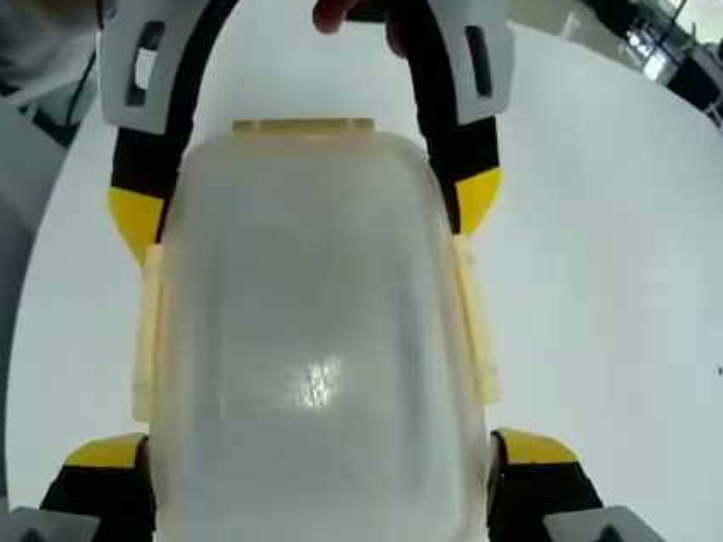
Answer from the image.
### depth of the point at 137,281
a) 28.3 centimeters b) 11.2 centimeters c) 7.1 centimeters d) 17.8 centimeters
d

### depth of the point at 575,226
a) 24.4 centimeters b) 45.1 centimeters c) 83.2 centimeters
a

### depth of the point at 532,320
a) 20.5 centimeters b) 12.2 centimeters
a

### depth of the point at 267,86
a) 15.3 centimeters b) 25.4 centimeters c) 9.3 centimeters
b

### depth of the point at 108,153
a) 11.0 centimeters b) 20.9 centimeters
b

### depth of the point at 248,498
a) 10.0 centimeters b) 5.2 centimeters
a

